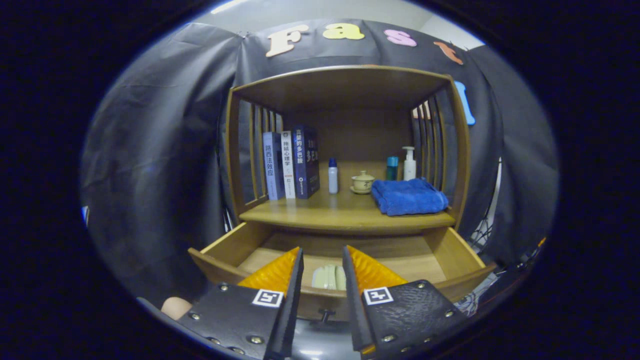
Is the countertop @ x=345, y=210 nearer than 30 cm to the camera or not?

No.

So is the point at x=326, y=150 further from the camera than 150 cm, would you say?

No.

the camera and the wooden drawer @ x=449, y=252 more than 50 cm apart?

No.

